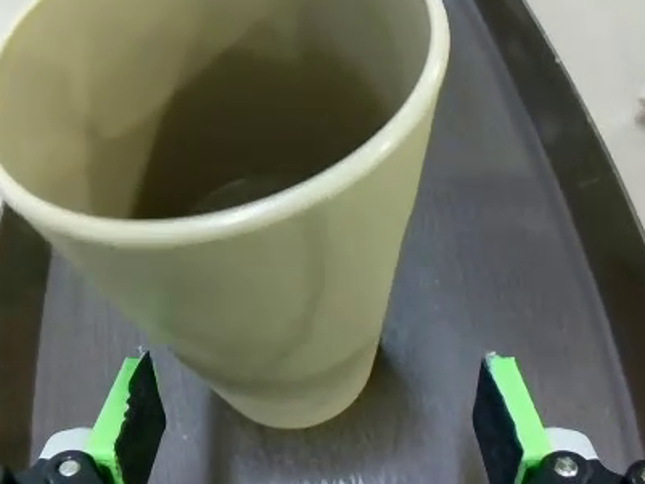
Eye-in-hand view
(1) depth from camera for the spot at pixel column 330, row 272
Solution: 9.2 centimeters
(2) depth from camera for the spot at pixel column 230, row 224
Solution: 7.0 centimeters
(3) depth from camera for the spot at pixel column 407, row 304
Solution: 24.2 centimeters
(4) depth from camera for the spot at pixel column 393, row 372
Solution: 22.7 centimeters
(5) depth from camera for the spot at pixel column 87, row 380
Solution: 23.3 centimeters
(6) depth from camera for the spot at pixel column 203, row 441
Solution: 21.8 centimeters
